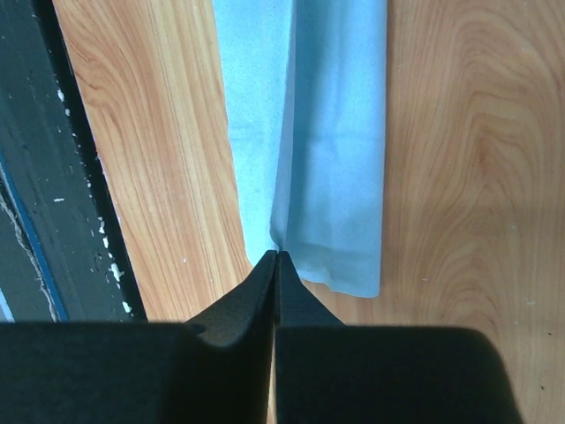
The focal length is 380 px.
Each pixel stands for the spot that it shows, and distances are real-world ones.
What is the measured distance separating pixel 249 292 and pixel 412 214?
6.9 centimetres

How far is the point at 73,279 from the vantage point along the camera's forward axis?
0.772 ft

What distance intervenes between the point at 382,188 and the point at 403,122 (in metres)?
0.024

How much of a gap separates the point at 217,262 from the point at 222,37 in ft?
0.323

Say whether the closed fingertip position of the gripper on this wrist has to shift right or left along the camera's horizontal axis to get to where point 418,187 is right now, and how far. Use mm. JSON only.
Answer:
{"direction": "right", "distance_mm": 49}

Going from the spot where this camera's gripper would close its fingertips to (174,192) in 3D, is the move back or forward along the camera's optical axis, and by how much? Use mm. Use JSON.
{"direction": "forward", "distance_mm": 28}

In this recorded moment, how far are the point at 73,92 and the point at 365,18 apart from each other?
0.466 feet

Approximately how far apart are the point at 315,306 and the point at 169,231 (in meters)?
0.117

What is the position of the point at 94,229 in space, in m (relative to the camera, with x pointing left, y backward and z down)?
(0.104, -0.212, 0.009)

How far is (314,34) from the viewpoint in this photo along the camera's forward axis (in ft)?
0.409

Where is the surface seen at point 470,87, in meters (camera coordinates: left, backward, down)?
(-0.058, -0.114, -0.038)

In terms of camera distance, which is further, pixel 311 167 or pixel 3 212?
pixel 3 212

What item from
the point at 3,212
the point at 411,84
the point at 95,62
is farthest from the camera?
the point at 3,212

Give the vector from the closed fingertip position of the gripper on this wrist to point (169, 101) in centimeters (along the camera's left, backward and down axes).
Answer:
(4.5, -1.2, -6.5)

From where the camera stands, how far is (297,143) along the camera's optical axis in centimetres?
14.0

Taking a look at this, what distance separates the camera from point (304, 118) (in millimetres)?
136

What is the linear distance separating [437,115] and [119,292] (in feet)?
0.635

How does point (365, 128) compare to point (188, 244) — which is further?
point (188, 244)

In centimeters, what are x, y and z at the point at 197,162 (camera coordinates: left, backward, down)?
(3.7, -16.6, -2.1)

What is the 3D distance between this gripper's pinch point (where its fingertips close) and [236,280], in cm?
4.0

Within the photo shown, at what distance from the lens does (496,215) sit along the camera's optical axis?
12.4cm

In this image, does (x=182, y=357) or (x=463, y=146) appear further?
(x=463, y=146)

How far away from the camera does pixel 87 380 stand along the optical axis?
0.031 m

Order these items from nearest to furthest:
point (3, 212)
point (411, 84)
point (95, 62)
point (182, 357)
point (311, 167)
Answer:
point (182, 357)
point (411, 84)
point (311, 167)
point (95, 62)
point (3, 212)

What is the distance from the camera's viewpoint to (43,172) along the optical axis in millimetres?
211

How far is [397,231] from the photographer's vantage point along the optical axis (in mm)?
140

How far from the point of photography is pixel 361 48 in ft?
0.394
